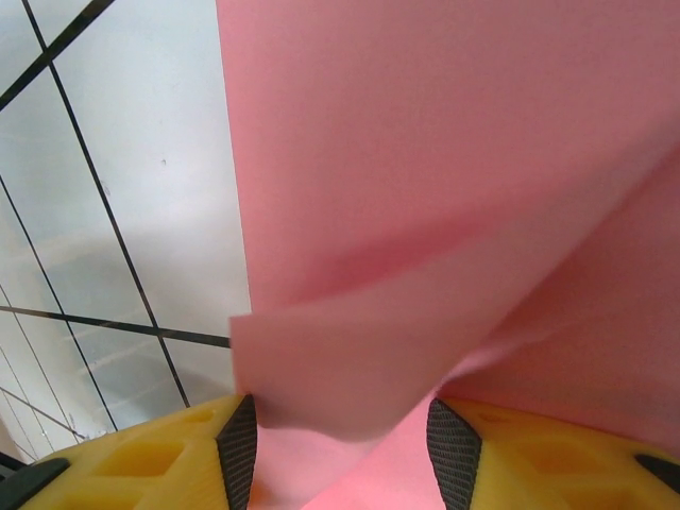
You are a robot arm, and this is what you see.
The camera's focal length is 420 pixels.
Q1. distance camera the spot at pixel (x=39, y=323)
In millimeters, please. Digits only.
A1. 256

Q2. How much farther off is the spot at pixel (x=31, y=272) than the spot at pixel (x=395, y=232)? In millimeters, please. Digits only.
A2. 148

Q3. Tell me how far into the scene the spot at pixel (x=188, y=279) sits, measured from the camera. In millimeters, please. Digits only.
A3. 133

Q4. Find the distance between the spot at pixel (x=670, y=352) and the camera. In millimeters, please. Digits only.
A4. 61

